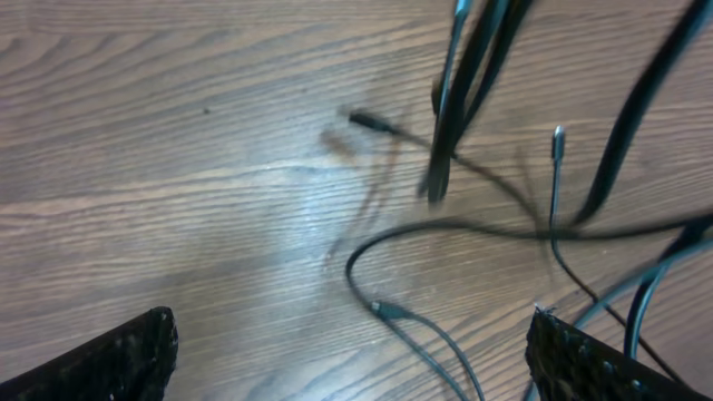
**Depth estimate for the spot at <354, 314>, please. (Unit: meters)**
0.299 m.

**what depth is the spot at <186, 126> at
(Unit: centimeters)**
28.6 cm.

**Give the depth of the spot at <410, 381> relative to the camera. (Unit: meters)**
0.303 m.

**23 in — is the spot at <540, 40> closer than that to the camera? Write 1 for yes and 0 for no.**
1

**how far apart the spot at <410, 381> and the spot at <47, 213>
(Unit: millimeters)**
305 mm.

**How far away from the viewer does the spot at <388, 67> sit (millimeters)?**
335 mm.

